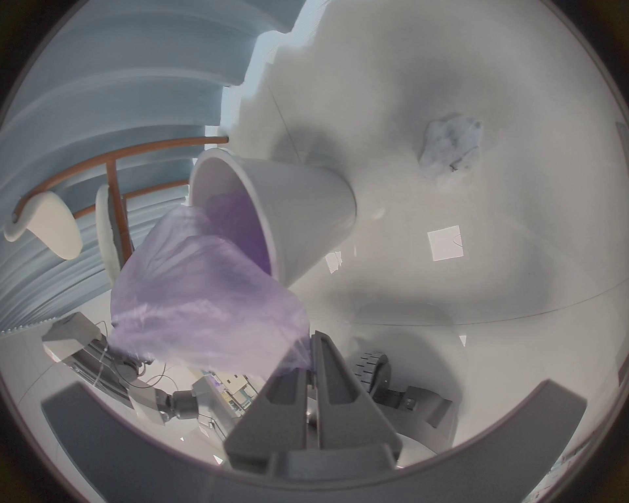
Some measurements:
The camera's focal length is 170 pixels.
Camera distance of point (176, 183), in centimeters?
66 cm
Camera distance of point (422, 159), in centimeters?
22 cm
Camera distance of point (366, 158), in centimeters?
28 cm
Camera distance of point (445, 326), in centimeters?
29 cm
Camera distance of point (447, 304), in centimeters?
27 cm
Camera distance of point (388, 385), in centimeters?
39 cm
